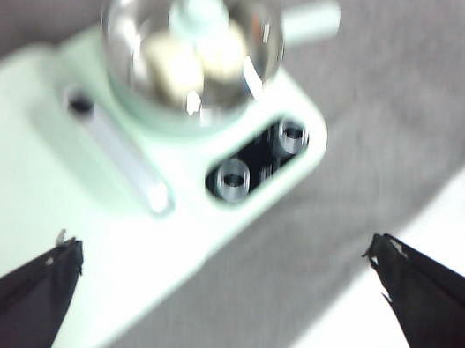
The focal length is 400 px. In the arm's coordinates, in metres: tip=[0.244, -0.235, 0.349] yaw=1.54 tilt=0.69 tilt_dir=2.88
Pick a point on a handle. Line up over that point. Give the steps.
Handle: pixel (314, 20)
Where the gripper would land: (182, 270)
Error right in the image ≈ 0.126 m
Error up in the image ≈ 0.242 m
Image right, in the arm's axes = (cos(yaw), sin(yaw)) = (cos(1.54), sin(1.54)) = (0.031, 1.000)
Image up, in the arm's axes = (-sin(yaw), cos(yaw)) = (-1.000, 0.031)
Move = error right * image right + error up * image up = 0.126 * (0.031, 1.000) + 0.242 * (-1.000, 0.031) = (-0.238, 0.134) m
Goal = tip + move = (0.244, -0.235) + (-0.238, 0.134) = (0.006, -0.101) m
Distance to move = sqrt((-0.238)^2 + 0.134^2) = 0.273 m
Lined up before moving (within 0.02 m)? 0.273 >= 0.02, so no
